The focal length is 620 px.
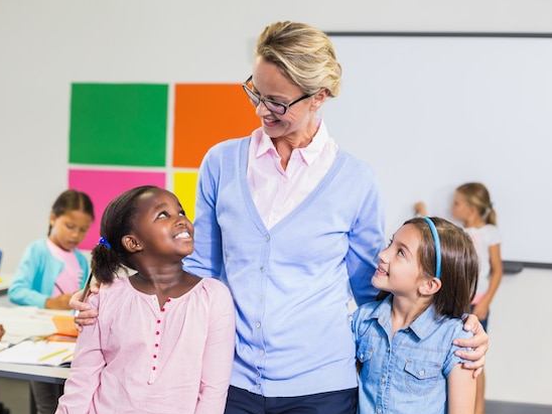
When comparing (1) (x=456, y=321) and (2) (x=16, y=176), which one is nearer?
(1) (x=456, y=321)

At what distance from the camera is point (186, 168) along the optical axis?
3.97 meters

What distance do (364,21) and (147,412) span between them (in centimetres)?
297

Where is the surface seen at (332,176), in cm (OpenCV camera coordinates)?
(13, -7, 148)

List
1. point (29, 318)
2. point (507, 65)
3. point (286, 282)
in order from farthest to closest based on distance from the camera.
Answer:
point (507, 65), point (29, 318), point (286, 282)

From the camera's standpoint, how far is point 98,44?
4.07 m

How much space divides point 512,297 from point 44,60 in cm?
335

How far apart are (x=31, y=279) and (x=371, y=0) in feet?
8.17

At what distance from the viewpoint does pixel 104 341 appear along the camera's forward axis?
1483mm

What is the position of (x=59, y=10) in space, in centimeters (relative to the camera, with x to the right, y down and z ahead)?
(-143, -130, 412)

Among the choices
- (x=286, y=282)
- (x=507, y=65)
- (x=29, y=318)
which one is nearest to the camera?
(x=286, y=282)

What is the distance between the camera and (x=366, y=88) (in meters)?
3.77

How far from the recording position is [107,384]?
4.77 ft

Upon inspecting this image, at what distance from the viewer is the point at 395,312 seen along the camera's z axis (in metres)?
1.61

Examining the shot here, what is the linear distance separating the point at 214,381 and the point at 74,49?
329 cm

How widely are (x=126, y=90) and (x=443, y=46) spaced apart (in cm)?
200

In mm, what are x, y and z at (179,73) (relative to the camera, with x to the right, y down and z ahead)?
(-616, -857, 3991)

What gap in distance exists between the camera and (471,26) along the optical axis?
3703 mm

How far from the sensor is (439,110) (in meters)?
3.73

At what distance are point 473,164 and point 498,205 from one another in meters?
0.28

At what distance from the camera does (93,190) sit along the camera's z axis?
4120mm

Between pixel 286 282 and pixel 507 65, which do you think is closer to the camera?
pixel 286 282

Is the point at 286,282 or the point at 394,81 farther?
the point at 394,81
